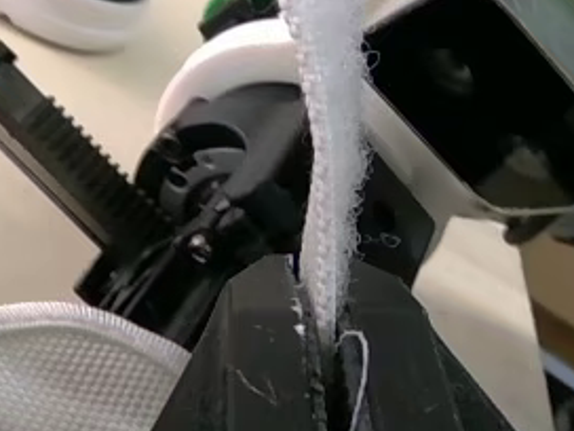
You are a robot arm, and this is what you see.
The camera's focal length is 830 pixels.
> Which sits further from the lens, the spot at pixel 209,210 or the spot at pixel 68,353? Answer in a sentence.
The spot at pixel 209,210 is the farther one.
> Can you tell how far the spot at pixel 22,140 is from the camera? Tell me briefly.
About 14.4 centimetres from the camera.
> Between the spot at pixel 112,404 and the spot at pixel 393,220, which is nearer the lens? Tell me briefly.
Looks like the spot at pixel 112,404.
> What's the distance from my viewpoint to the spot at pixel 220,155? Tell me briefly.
About 15.1 centimetres from the camera.
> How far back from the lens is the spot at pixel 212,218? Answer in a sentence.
It's about 13.6 centimetres away.
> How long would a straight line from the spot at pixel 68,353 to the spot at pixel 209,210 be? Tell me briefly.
4.3 centimetres or so.
